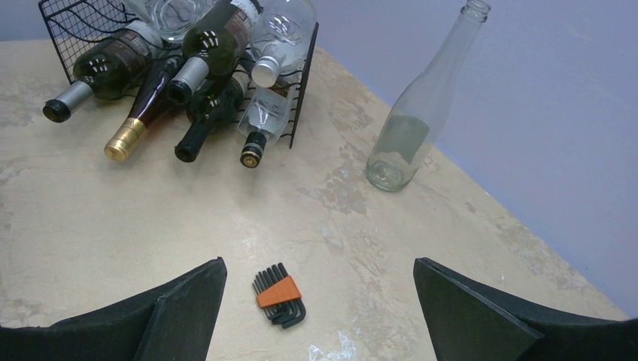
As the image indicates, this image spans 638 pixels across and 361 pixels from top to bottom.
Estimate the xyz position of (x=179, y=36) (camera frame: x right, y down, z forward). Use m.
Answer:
(-0.232, -0.236, 0.517)

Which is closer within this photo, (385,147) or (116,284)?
(116,284)

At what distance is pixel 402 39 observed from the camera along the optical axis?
693mm

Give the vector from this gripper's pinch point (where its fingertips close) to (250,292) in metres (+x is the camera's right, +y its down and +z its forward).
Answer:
(-0.087, 0.094, 0.246)

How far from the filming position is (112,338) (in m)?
0.07

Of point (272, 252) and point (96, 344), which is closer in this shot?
point (96, 344)

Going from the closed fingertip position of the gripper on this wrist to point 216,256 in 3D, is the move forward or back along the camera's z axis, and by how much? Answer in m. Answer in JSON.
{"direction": "forward", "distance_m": 0.266}

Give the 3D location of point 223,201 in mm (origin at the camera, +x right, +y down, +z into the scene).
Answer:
(-146, 25, 471)

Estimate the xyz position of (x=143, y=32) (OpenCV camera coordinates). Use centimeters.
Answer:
(-32.2, -26.9, 57.3)

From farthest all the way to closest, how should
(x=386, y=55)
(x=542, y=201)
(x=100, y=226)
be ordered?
1. (x=386, y=55)
2. (x=542, y=201)
3. (x=100, y=226)

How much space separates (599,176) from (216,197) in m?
0.58

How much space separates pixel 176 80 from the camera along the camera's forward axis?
37.7cm

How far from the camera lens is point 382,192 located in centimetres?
56.0

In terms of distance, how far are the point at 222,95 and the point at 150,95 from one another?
108 mm

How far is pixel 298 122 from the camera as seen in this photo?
637 millimetres

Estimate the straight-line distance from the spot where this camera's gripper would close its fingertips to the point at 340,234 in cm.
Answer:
33.8

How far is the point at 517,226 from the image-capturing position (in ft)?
1.92

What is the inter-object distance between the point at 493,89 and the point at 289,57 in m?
0.37

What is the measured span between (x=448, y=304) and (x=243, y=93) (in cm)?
52.7

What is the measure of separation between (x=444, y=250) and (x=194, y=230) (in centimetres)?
36.9

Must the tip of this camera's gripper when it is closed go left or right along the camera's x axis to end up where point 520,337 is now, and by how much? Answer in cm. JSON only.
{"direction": "right", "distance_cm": 4.4}

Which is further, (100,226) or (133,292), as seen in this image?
(100,226)

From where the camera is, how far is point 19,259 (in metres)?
0.35

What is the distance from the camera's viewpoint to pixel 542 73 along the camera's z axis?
0.51m

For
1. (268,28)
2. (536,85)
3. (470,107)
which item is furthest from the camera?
(470,107)

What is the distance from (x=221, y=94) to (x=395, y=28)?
41.3cm

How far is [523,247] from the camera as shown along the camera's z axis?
1.820 feet
